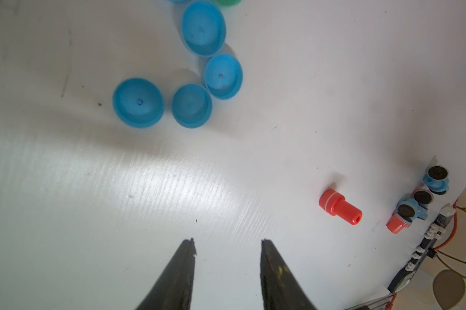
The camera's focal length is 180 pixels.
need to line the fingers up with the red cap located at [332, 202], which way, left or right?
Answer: right
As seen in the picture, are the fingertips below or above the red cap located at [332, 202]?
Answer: below
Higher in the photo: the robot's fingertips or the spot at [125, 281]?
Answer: the robot's fingertips
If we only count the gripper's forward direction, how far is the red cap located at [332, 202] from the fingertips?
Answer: ~9.9 cm
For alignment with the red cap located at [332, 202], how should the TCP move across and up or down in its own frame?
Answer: right 12.3 cm; down 6.4 cm
